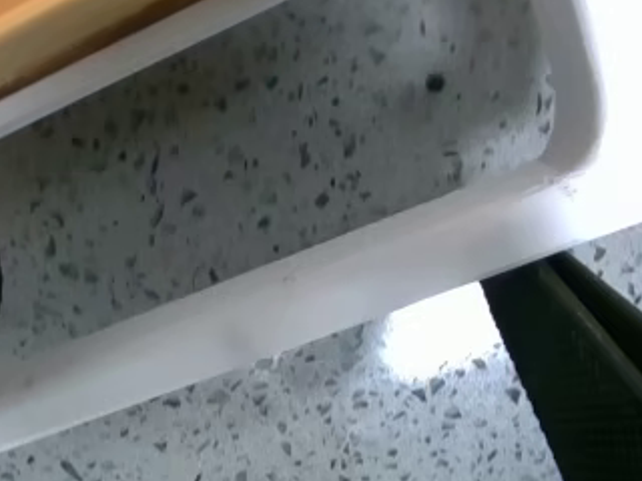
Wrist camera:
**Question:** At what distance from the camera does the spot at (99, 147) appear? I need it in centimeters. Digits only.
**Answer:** 13.8

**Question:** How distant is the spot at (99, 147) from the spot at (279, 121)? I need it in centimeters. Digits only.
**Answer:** 4.0

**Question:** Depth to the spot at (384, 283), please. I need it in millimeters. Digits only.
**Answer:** 112

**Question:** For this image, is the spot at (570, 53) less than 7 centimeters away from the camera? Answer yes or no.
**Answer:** no

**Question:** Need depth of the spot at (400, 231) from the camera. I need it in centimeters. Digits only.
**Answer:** 11.1

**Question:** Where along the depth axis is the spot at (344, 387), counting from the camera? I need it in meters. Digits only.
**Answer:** 0.159

